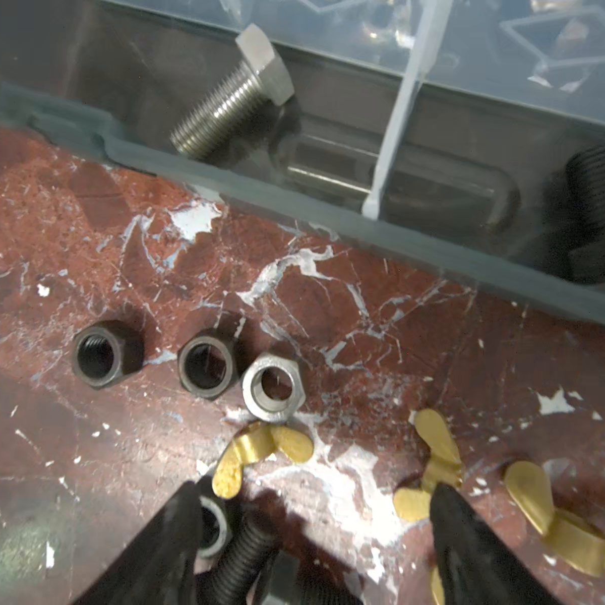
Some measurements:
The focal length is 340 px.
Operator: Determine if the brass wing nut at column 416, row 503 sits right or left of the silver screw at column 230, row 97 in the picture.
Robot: right
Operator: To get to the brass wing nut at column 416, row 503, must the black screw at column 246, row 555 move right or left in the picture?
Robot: right
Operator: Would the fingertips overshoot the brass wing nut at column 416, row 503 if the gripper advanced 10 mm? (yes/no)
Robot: no
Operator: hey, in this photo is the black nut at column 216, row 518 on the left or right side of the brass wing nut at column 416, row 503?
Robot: left
